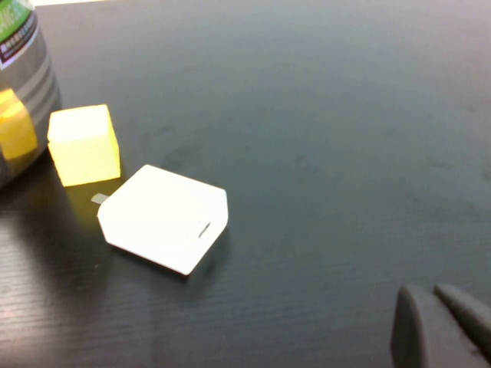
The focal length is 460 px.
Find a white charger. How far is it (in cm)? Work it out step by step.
Position in the image: (165, 218)
Edges: (116, 191), (215, 243)
Apparent span = √((215 - 116)² + (243 - 191)²) = 112 px
Physical span ≈ 5.6 cm
Distance from the camera = focal length · physical span / apparent span = 460 · 5.6 / 112 = 23.0 cm
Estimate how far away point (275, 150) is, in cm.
29.8
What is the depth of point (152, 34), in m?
0.422
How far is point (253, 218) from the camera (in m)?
0.255
